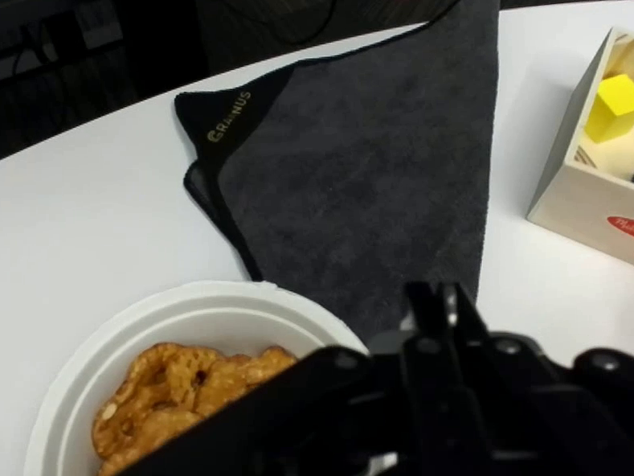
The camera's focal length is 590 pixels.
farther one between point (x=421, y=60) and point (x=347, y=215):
Point (x=421, y=60)
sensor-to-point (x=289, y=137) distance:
39.5 cm
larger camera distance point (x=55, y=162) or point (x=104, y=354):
Point (x=55, y=162)
